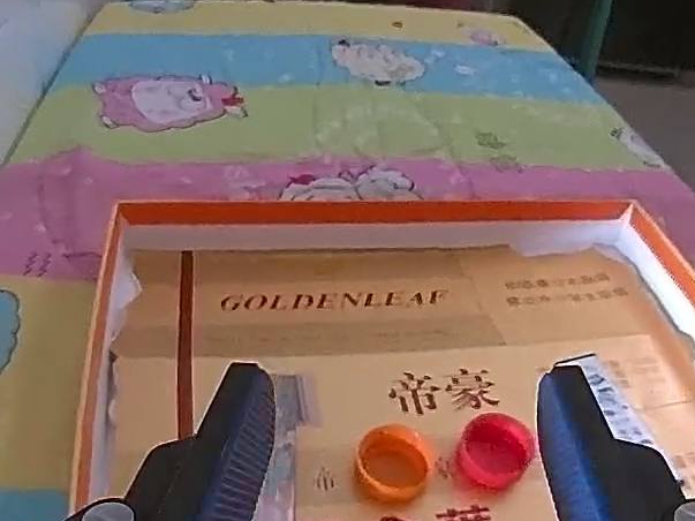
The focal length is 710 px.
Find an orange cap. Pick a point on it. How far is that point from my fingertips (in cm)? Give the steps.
Where the fingertips would meet: pixel (409, 382), depth ≈ 13.1 cm
Orange cap: pixel (395, 461), depth ≈ 27.1 cm
Ahead = object depth − fingertip depth = 27.1 − 13.1 = 14.0 cm
Right of the fingertips ≈ -0.6 cm
Down from the fingertips ≈ 7.1 cm
Total distance = √(ahead² + right² + down²) = √(14.0² + (-0.6)² + 7.1²) = 15.7 cm
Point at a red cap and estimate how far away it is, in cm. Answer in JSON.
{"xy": [497, 445], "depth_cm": 28.3}
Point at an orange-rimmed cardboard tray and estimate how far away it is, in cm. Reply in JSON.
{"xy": [421, 315], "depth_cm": 35.4}
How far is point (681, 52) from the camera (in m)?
2.34
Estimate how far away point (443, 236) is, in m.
0.40
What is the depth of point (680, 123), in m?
2.04
